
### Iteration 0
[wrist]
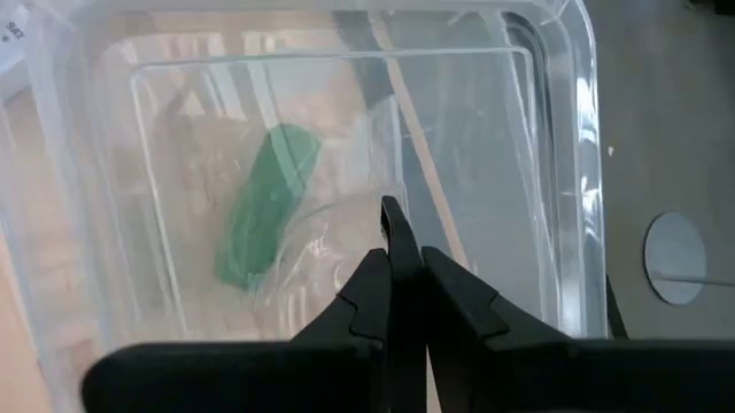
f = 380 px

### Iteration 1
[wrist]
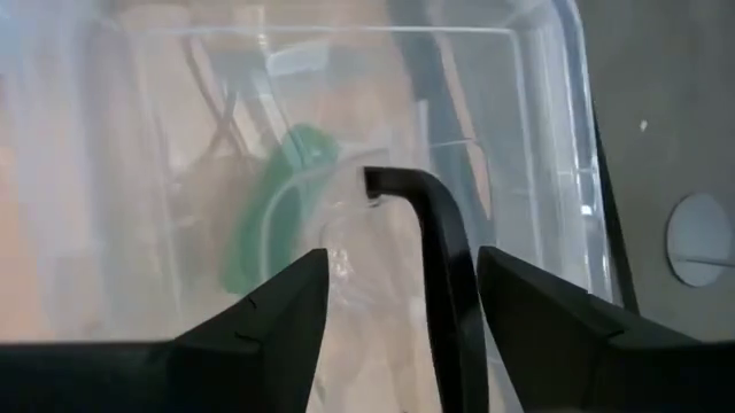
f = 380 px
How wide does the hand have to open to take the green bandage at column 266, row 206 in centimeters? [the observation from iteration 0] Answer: 5 centimetres.
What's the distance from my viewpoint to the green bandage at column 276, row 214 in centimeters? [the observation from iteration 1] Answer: 27 centimetres.
